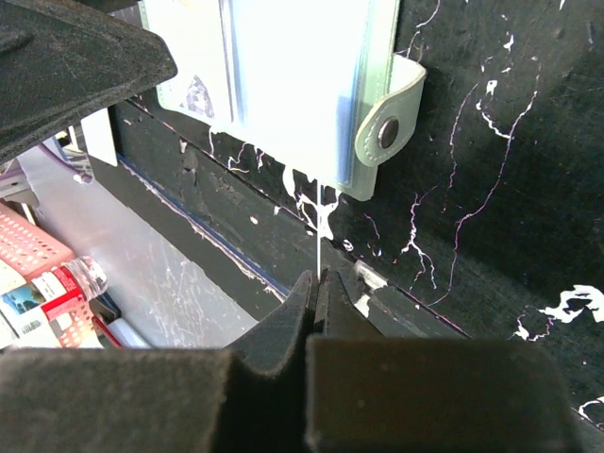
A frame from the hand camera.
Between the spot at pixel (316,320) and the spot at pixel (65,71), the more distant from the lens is the spot at pixel (65,71).
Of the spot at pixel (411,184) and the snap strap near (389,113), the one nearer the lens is the snap strap near (389,113).
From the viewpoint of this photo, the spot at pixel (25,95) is 11.9 cm away.
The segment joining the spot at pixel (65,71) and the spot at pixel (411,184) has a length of 12.2 cm.
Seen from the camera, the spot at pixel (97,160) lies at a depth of 41.8 cm.
